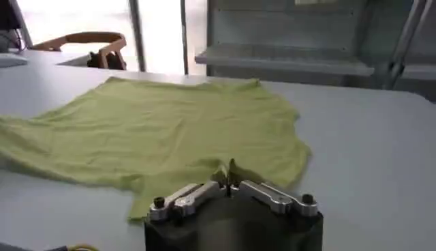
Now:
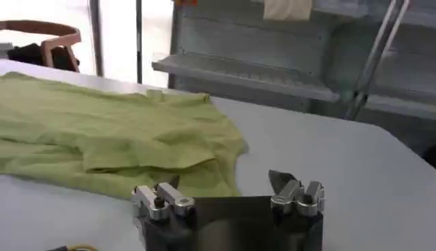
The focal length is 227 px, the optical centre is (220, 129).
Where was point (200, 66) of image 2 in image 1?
[238, 55]
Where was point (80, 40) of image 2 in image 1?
[125, 44]
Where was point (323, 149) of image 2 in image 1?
[361, 113]
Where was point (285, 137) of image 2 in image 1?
[328, 107]
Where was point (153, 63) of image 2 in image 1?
[196, 57]
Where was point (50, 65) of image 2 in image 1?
[107, 69]
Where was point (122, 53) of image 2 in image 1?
[162, 51]
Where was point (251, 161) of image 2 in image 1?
[305, 125]
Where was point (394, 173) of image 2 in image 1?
[424, 127]
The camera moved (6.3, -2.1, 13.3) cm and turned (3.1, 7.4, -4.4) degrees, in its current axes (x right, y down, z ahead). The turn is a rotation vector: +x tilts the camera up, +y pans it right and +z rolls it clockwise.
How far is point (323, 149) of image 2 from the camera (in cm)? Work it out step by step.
Same point in image 1: (361, 113)
Lens distortion: small
With the camera's turn undone = (361, 113) rotated by (-3.1, -7.4, 4.4) degrees = (323, 135)
Shift in y = 135 - 149 = -14 px
Pixels from centre = 135 - 129 = 6 px
Depth = (focal length * move down - pixels from centre * move ahead) / shift = (227 * (-2.1) - 6 * 13.3) / (-14) = (-476.7 - 79.8) / (-14) = -556.5 / (-14) = 39.8 cm
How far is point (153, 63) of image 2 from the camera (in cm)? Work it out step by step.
Same point in image 1: (196, 57)
Lens distortion: small
With the camera's turn undone = (196, 57) rotated by (-3.1, -7.4, 4.4) degrees = (172, 66)
Shift in x = 172 - 153 = 19 px
Pixels from centre = 172 - 220 = -48 px
Depth = (focal length * move right - pixels from centre * move ahead) / shift = (227 * 6.3 - (-48) * 13.3) / 19 = (1430.1 - (-638.4)) / 19 = 2068.5 / 19 = 108.9 cm
